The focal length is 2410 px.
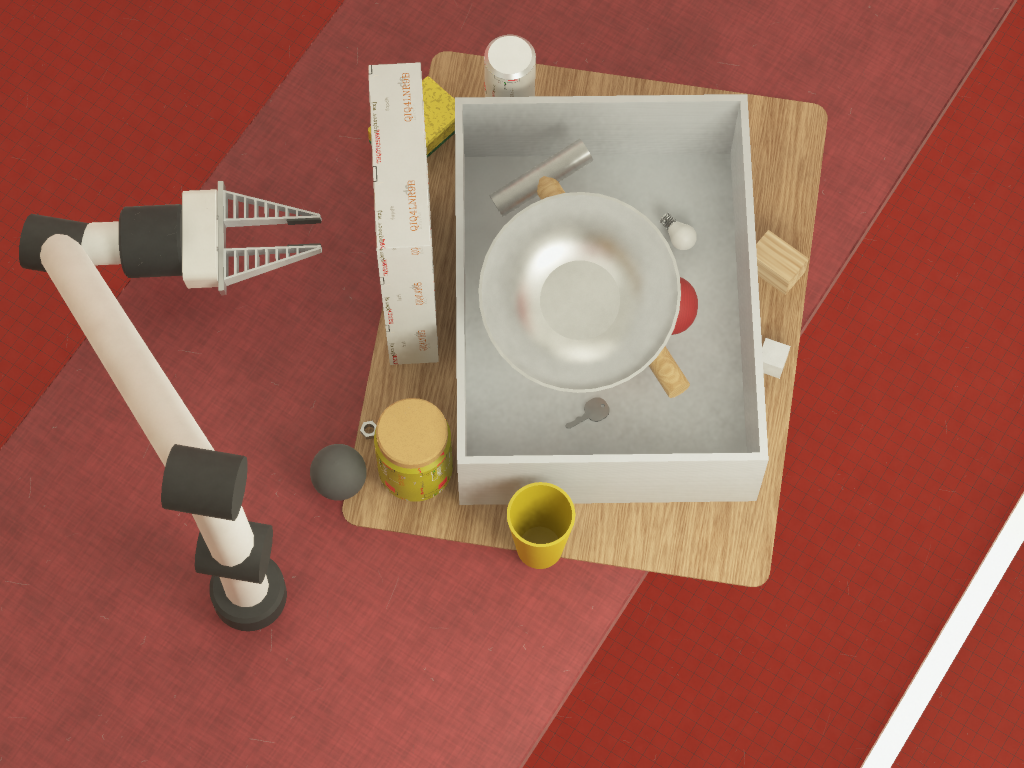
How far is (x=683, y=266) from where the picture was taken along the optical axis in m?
2.527

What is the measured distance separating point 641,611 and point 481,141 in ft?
2.841

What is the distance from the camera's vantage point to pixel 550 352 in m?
2.396

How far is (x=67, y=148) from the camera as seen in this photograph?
11.253ft

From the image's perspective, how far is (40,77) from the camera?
3.473 metres

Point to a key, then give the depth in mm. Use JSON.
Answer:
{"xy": [592, 412], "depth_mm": 2462}

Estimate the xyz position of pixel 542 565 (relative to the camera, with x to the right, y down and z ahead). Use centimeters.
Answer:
(3.0, 18.0, 238.9)

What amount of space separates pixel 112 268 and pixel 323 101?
845 millimetres

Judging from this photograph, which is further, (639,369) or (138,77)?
(138,77)

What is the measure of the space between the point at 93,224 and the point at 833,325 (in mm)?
1239

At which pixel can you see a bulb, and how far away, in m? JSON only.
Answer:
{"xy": [679, 232], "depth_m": 2.512}

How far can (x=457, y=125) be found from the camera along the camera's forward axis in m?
2.457

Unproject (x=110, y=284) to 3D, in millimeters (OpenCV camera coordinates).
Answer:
(-559, -138, 3350)

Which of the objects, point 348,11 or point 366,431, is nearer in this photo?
point 366,431

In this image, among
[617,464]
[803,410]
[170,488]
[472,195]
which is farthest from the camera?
[803,410]

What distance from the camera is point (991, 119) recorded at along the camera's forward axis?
3.451m

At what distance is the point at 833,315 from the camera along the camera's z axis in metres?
3.335

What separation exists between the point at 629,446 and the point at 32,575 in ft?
2.013

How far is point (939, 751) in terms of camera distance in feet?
10.186
